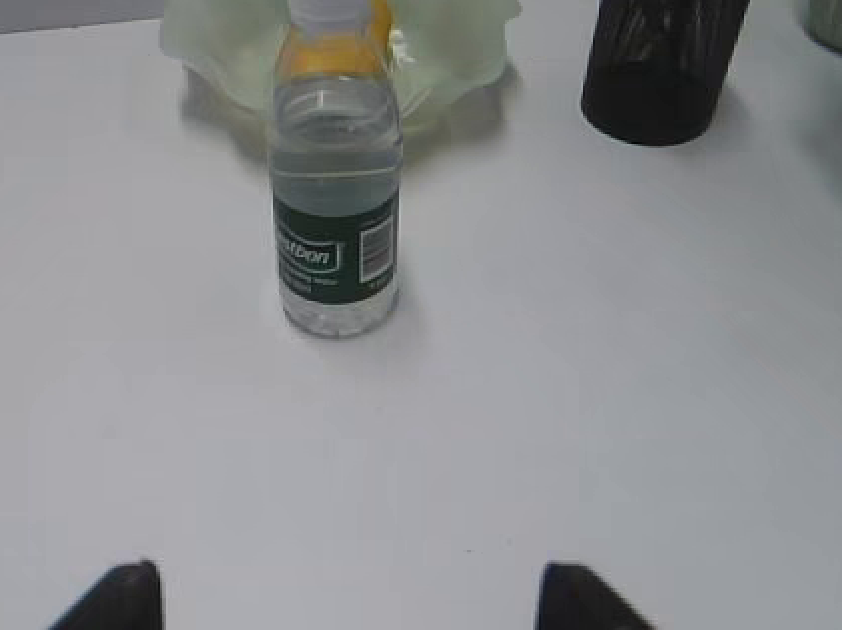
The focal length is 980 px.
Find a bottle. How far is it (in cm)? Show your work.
Location: (334, 122)
Opposite edges: (270, 144), (402, 144)
Size in pixels = 402 - 270 = 132 px
Real size: about 5.5 cm
Depth = focal length * real size / size in pixels = 980 * 5.5 / 132 = 40.8 cm
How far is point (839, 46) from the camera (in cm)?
64.0
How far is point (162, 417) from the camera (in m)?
0.447
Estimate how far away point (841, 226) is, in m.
0.528
